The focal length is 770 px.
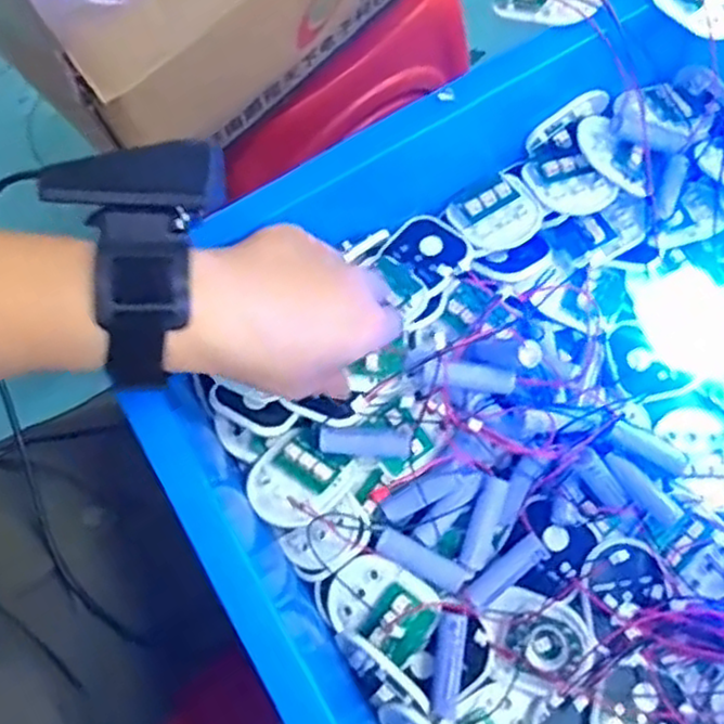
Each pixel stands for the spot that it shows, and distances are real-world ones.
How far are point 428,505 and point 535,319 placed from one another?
0.125 meters

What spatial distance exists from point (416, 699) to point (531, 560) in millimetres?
92

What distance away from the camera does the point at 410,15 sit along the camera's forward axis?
574mm

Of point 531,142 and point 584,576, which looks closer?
point 584,576

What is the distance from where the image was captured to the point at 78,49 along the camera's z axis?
13.92 inches

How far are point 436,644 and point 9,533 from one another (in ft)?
0.757

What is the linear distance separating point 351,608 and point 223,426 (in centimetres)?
12.3

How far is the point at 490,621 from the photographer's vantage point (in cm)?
41.7

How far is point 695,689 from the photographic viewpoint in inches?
15.82

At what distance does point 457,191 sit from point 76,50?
0.758 ft

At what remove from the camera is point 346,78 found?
0.570 m

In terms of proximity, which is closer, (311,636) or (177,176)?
(177,176)

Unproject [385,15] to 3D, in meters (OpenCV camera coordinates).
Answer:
(0.017, -0.257, 0.555)

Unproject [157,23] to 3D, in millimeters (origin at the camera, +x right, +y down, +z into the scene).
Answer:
(-98, -163, 363)

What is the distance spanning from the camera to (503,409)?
16.44 inches

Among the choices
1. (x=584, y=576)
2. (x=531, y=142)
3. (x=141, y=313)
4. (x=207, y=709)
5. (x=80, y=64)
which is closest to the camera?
(x=141, y=313)

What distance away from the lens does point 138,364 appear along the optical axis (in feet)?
1.001

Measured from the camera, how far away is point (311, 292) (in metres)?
0.335

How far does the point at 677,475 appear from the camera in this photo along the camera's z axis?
1.423ft

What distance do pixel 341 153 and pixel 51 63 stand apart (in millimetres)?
144

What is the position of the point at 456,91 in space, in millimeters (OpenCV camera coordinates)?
(49, -141, 390)

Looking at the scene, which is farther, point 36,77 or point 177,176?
point 36,77

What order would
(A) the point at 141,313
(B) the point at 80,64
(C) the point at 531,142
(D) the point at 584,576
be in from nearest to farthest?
(A) the point at 141,313 → (B) the point at 80,64 → (D) the point at 584,576 → (C) the point at 531,142
